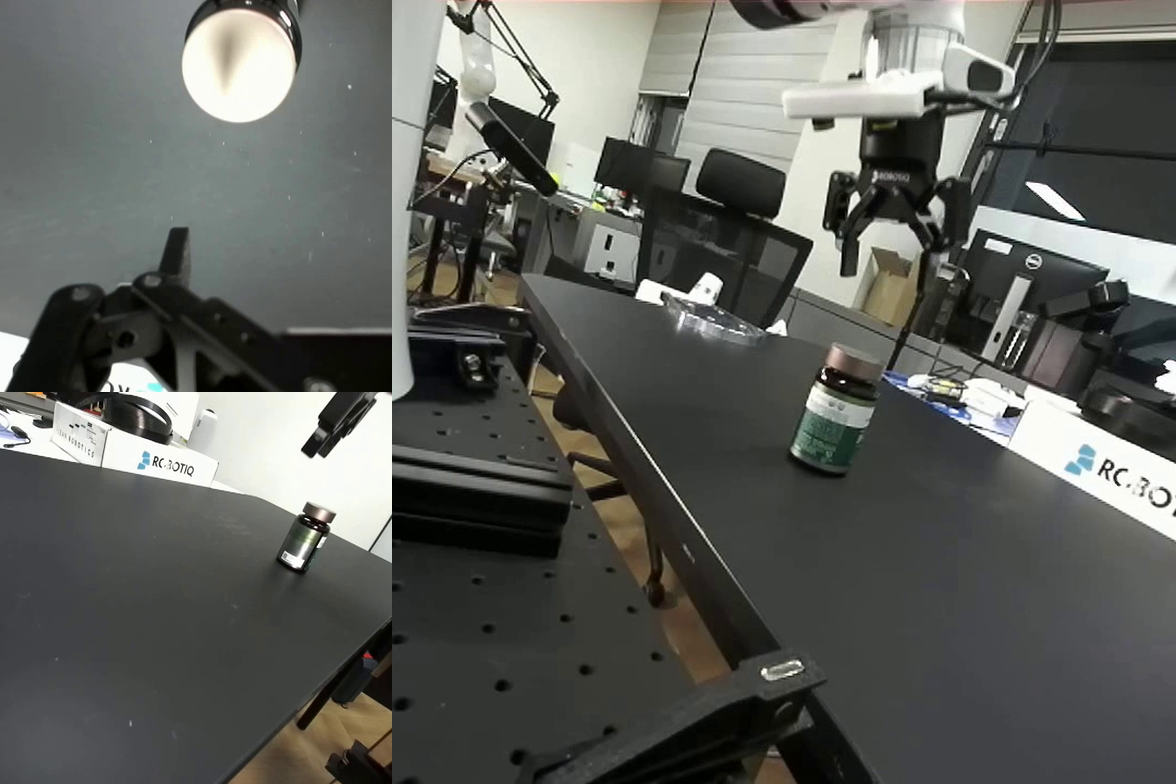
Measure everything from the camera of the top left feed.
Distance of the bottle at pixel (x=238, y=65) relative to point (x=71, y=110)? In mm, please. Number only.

250

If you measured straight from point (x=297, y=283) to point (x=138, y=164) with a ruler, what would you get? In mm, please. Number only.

218

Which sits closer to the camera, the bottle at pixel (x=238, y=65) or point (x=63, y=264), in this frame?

bottle at pixel (x=238, y=65)

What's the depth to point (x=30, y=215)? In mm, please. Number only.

442

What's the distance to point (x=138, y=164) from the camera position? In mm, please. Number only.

377

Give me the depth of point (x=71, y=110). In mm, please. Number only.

354

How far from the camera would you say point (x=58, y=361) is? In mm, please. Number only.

86

